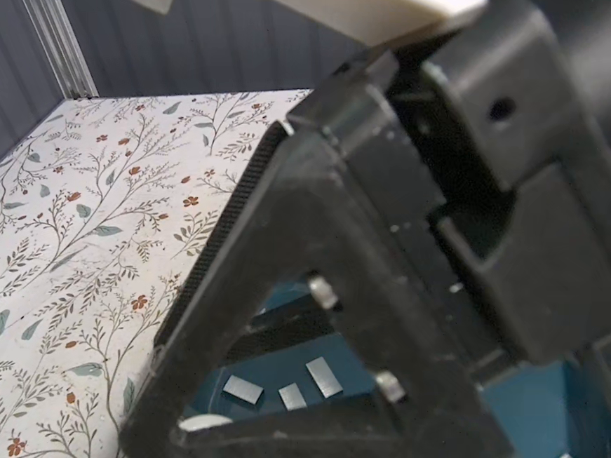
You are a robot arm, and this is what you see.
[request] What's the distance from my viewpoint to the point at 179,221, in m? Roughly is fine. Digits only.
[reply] 0.45
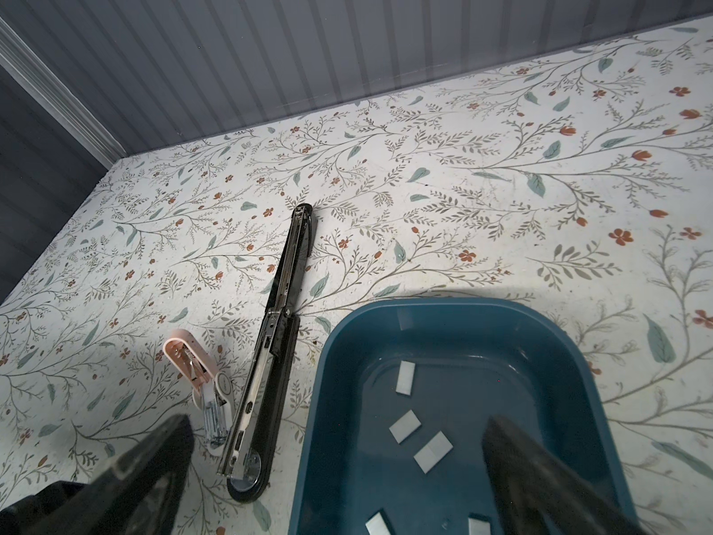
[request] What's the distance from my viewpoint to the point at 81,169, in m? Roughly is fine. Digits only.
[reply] 0.67
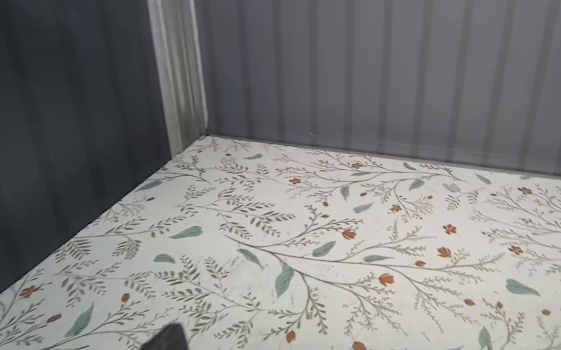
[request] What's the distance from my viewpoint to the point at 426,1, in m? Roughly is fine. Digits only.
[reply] 0.50
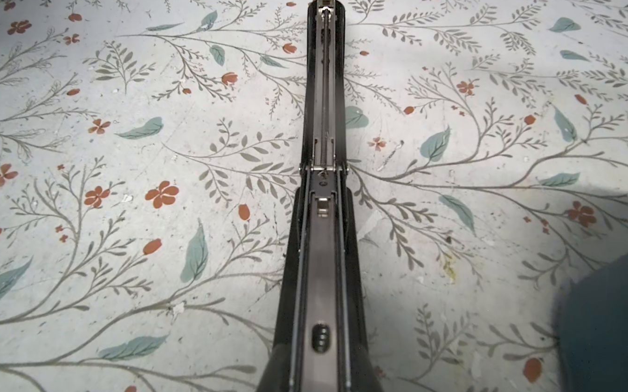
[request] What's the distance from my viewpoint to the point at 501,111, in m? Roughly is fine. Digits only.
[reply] 0.22
